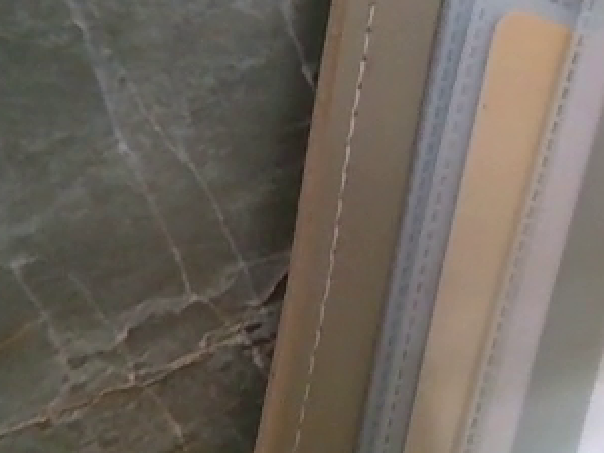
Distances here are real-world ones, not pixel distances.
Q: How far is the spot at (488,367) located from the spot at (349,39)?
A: 1.8 inches
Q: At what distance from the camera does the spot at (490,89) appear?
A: 3.7 inches
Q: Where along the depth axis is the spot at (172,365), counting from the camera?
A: 3.7 inches
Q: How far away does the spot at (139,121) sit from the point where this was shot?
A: 3.4 inches
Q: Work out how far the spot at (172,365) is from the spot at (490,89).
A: 1.9 inches
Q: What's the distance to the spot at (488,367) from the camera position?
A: 3.9 inches
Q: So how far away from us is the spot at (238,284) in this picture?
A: 3.7 inches
